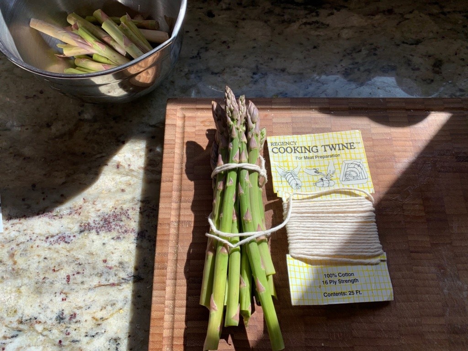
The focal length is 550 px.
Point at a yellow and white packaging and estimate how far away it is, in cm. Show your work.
Pixel: (319, 176)
Edges: (311, 134), (344, 303)
Size in the image = √((344 - 311)² + (303 - 134)²) = 172 px
Real size ≈ 14.3 cm
Depth = focal length · real size / size in the image = 550 · 14.3 / 172 = 45.7 cm
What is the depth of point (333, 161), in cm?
46.3
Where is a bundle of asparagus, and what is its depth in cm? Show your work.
Pixel: (102, 40)
Edges: (30, 26), (168, 38)
Size in the image = √((168 - 30)² + (38 - 26)²) = 139 px
Real size ≈ 11.9 cm
Depth = focal length · real size / size in the image = 550 · 11.9 / 139 = 47.1 cm
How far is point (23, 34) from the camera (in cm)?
46.9
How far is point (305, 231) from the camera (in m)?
0.431
